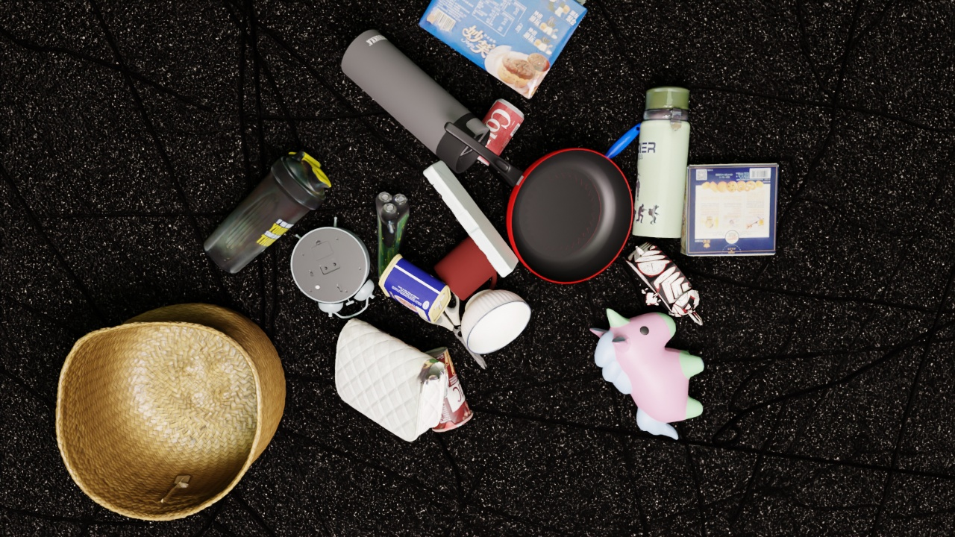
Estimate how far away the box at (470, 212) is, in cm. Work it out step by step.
Edges: (431, 164), (512, 272)
Actual size parallel to the image plane ≈ 20.7 cm
Size in pixels = √((512 - 431)² + (272 - 164)²) = 135 px
Focal length ≈ 680 px
Distance = focal length × actual size / size in pixels = 680 × 20.7 / 135 = 104.3 cm
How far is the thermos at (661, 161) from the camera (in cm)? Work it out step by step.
Edges: (668, 86), (656, 237)
Actual size parallel to the image plane ≈ 23.7 cm
Size in pixels = √((668 - 656)² + (237 - 86)²) = 151 px
Distance = focal length × actual size / size in pixels = 680 × 23.7 / 151 = 106.7 cm
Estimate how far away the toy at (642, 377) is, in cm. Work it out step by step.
Edges: (608, 308), (687, 418)
Actual size parallel to the image plane ≈ 21.8 cm
Size in pixels = √((687 - 608)² + (418 - 308)²) = 135 px
Distance = focal length × actual size / size in pixels = 680 × 21.8 / 135 = 109.8 cm
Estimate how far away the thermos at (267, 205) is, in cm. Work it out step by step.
Edges: (216, 265), (319, 162)
Actual size parallel to the image plane ≈ 23.0 cm
Size in pixels = √((319 - 216)² + (265 - 162)²) = 146 px
Distance = focal length × actual size / size in pixels = 680 × 23.0 / 146 = 107.1 cm
